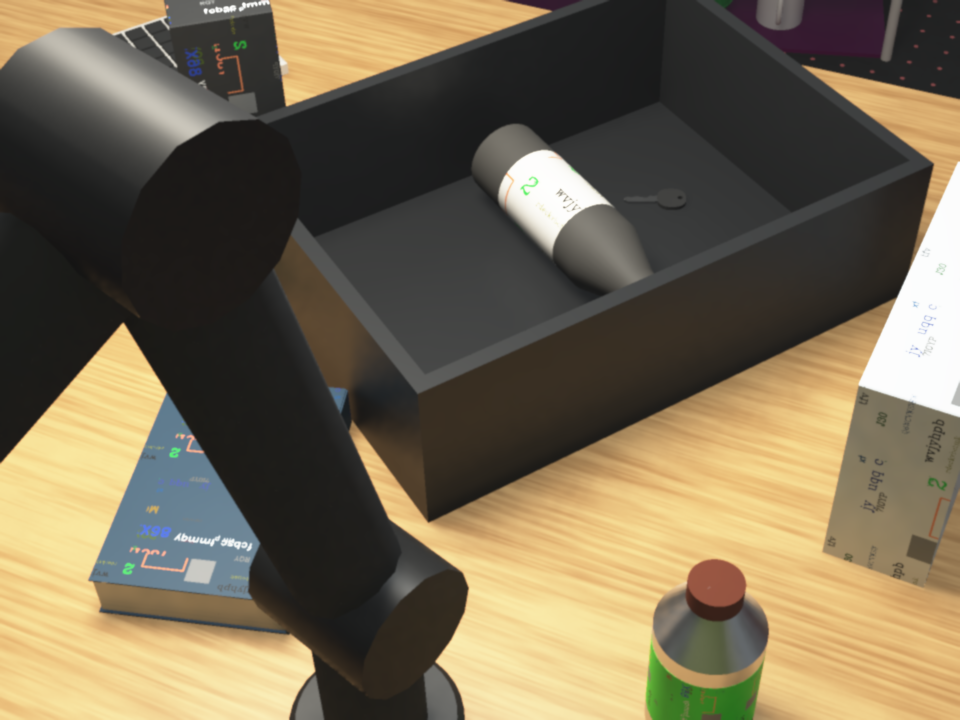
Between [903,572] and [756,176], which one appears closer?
[903,572]

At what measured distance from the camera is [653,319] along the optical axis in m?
0.952

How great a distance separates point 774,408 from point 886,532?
0.150 metres

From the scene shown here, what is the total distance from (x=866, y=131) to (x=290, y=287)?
414 mm

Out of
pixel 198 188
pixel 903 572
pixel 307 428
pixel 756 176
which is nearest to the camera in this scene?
pixel 198 188

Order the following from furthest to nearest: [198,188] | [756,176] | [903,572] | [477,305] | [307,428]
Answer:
[756,176] → [477,305] → [903,572] → [307,428] → [198,188]

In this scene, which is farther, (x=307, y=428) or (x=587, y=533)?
(x=587, y=533)

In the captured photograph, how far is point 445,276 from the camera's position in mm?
1120

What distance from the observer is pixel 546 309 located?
1.092 metres

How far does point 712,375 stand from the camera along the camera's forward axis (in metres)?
1.029

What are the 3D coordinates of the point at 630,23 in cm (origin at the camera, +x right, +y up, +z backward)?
(12.0, 26.8, -119.4)

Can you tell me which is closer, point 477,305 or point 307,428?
point 307,428

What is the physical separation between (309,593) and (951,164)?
0.740 meters

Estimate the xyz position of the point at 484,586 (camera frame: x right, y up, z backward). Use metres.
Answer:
(0.003, -0.139, -0.923)

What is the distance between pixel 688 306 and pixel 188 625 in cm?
37.1

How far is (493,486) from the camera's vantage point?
0.972 metres

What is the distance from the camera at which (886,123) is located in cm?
124.4

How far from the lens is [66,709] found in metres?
0.869

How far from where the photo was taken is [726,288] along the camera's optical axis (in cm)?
97.4

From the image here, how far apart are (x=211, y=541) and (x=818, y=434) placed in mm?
405

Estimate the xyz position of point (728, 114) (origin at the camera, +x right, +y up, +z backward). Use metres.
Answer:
(0.196, 0.194, -1.186)

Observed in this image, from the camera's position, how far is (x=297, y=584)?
0.679 metres

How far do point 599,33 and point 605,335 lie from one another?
34.6cm
